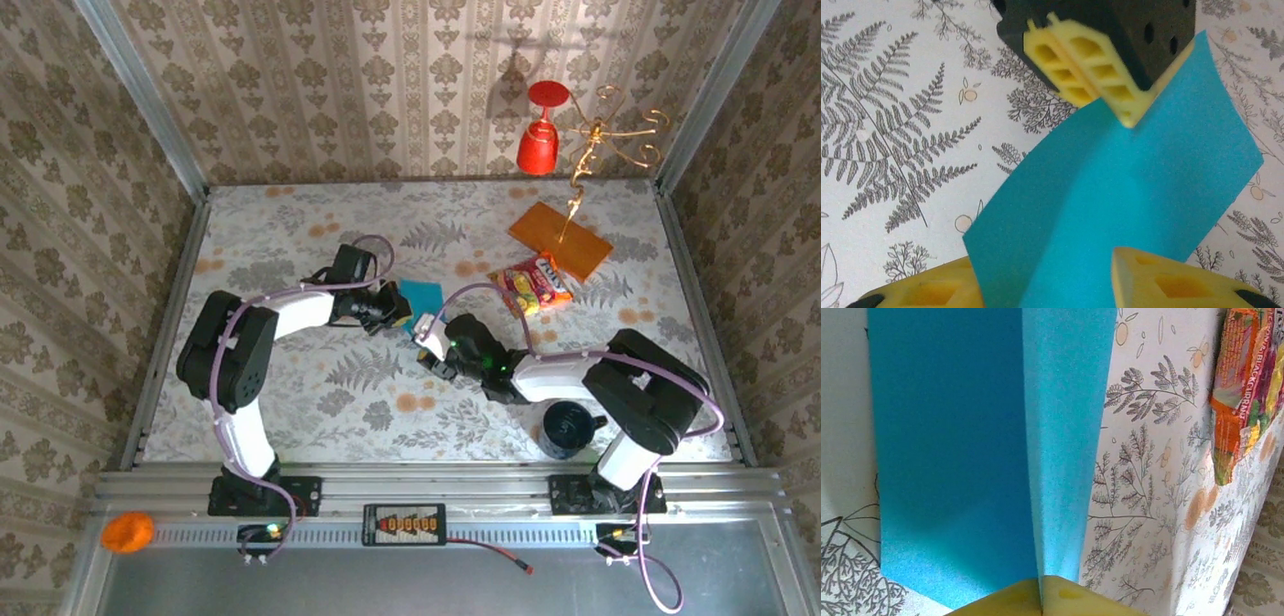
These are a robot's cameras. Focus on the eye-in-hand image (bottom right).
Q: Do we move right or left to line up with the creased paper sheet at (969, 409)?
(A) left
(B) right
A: A
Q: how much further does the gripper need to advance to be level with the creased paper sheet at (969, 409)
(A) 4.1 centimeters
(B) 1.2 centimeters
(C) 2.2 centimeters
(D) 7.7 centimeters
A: C
